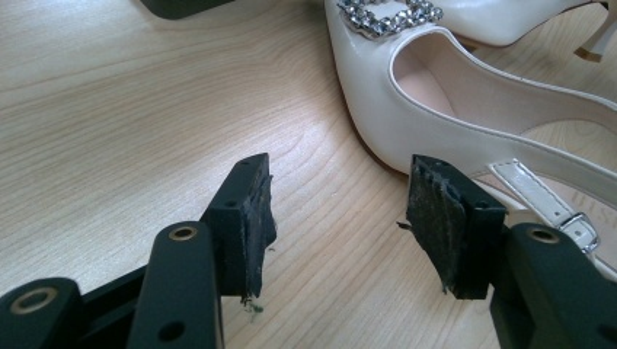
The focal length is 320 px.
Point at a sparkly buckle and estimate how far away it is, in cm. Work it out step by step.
Location: (418, 18)
Endpoints: (344, 19), (438, 19)
Apparent span = 438 − 344 = 94 px
Physical span ≈ 5.4 cm
Depth = focal length × physical span / apparent span = 320 × 5.4 / 94 = 18.4 cm
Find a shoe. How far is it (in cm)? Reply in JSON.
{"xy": [466, 102], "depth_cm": 19.1}
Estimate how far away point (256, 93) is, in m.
0.174
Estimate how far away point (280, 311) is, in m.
0.132
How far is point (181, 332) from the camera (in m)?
0.051
